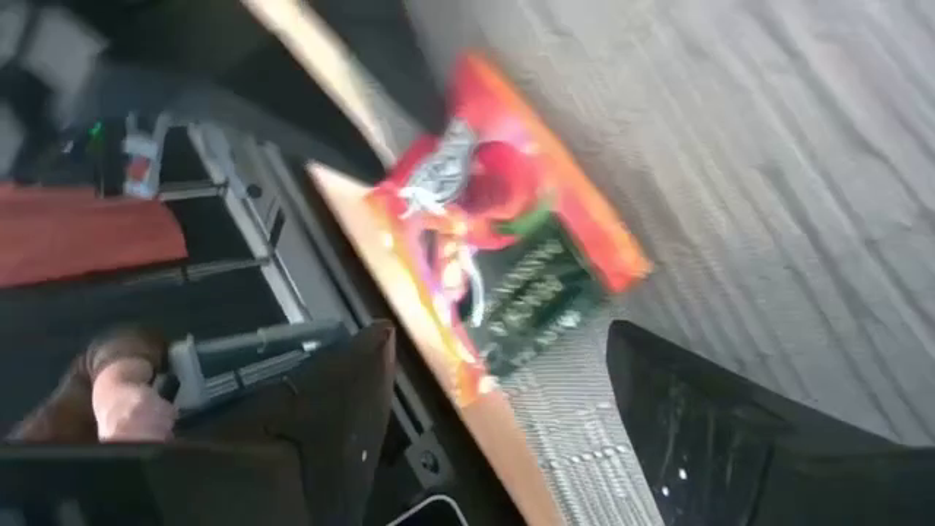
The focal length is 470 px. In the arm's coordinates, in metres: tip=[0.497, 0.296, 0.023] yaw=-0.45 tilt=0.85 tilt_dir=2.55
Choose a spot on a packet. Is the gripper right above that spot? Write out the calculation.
Packet: at (503, 278)
Going straight down, the gripper lands at: (546, 330)
Gap right in the image ≈ -0.014 m
Gap up in the image ≈ 0.011 m
Image right, in the arm's axes = (cos(yaw), sin(yaw)) = (cos(-0.45), sin(-0.45)) = (0.900, -0.435)
Image up, in the arm's axes = (-sin(yaw), cos(yaw)) = (0.435, 0.900)
Move = gap right × image right + gap up × image up = -0.014 × (0.900, -0.435) + 0.011 × (0.435, 0.900) = (-0.008, 0.016) m
Target = tip + move = (0.497, 0.296) + (-0.008, 0.016) = (0.489, 0.312) m
Distance to move = √((-0.008)² + 0.016²) = 0.018 m
Lined up (within 0.02 m)? 0.018 < 0.02, so yes
